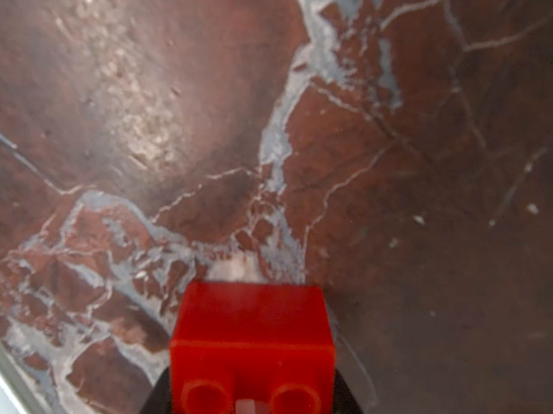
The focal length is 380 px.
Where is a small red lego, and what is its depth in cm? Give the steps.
Pixel: (253, 340)
Endpoints: (171, 390), (332, 390)
Apparent span = 332 − 171 = 161 px
Physical span ≈ 3.1 cm
Distance = focal length × physical span / apparent span = 380 × 3.1 / 161 = 7.3 cm
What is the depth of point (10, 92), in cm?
7.8
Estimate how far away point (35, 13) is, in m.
0.074
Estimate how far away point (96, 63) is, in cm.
7.6
